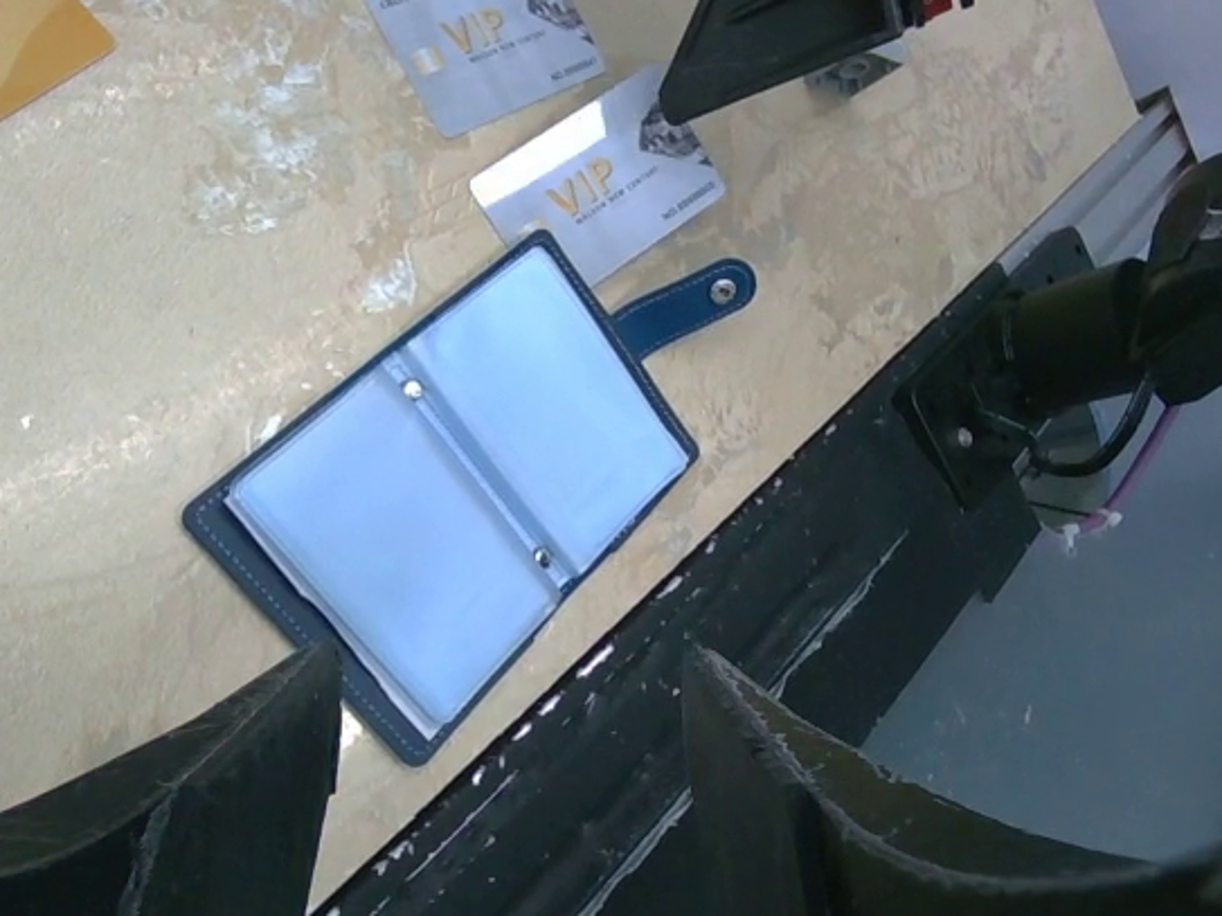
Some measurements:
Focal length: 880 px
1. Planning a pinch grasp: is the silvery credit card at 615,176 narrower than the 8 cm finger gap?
Yes
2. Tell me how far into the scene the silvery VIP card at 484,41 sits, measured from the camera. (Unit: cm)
31.2 cm
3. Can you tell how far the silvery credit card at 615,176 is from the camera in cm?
33.7 cm
